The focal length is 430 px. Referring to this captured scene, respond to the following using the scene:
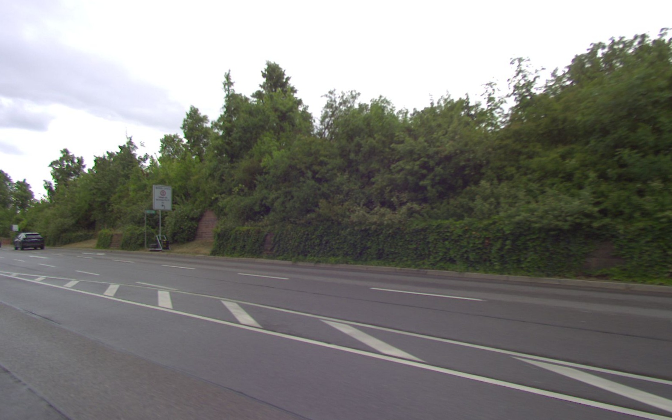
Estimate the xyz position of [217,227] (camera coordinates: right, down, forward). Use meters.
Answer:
(-6.39, 0.92, 22.88)

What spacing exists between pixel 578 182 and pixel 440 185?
15.2 ft

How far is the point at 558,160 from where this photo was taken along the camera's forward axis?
39.3 ft

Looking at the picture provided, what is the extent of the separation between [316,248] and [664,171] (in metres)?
11.6

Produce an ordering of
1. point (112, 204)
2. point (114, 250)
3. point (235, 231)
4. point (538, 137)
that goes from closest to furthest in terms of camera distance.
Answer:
1. point (538, 137)
2. point (235, 231)
3. point (114, 250)
4. point (112, 204)

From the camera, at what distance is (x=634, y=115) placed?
37.7ft

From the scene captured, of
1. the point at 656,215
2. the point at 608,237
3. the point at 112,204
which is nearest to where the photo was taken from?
the point at 656,215

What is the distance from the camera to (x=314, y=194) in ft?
63.7

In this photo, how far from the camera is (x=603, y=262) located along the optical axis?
10577 mm

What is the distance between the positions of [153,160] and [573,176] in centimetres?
3640

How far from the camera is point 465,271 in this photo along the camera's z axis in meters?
12.5

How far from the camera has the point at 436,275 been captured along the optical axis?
1310 centimetres

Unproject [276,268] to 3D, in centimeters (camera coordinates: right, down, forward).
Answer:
(-244, 231, 1726)

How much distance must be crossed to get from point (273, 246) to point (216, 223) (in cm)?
938

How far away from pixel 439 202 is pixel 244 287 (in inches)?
293

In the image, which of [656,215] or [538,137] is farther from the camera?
[538,137]

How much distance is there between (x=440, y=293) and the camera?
973cm

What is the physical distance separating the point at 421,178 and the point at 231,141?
16.0m

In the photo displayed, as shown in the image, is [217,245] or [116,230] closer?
[217,245]

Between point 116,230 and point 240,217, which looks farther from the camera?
point 116,230

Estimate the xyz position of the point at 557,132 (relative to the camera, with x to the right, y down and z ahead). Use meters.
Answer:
(6.68, -2.25, 13.02)

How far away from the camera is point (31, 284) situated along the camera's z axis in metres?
13.5

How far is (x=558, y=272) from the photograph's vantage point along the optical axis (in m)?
11.1
